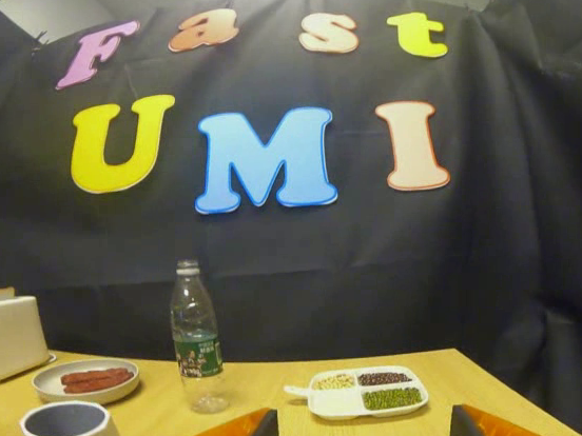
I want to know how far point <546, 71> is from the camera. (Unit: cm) 66.5
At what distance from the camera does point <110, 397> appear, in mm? 390
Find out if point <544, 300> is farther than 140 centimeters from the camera Nope
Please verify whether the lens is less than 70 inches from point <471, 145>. Yep
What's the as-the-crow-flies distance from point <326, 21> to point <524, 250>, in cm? 99.8
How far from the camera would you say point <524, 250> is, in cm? 72.6
